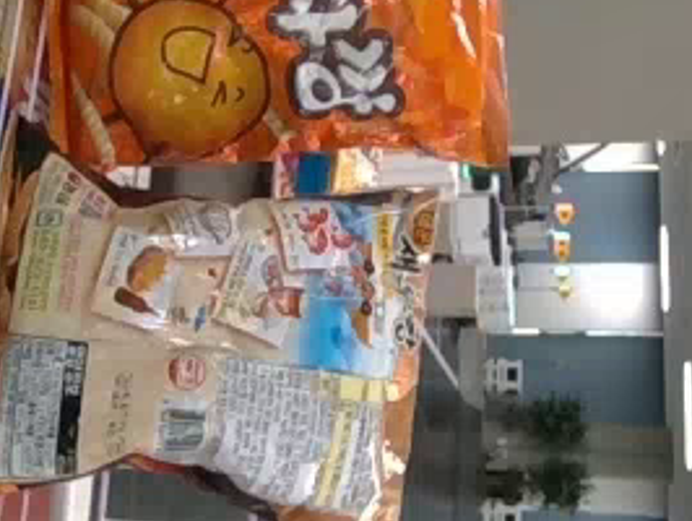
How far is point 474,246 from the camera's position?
8.028 metres

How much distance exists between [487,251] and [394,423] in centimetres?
789.6

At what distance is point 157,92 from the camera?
1.555 feet

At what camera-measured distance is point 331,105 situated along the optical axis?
485 millimetres

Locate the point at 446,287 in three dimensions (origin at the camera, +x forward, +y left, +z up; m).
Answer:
(7.898, -0.737, -0.207)

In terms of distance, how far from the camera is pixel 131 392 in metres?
0.412

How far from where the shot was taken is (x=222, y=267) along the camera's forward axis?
0.430m

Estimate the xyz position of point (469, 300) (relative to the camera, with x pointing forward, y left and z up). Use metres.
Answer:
(7.960, -0.919, -0.307)

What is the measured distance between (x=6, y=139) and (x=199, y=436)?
0.156 m

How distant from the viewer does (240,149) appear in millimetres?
496

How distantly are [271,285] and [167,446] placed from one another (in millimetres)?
81

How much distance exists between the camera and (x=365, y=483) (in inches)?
17.94

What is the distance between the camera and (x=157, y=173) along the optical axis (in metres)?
0.503

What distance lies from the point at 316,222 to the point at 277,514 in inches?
5.07

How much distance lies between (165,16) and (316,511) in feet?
0.765

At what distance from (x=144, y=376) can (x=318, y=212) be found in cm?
10.9

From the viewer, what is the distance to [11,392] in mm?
404

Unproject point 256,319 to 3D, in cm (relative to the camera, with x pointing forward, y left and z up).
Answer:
(43.3, 3.9, -2.5)
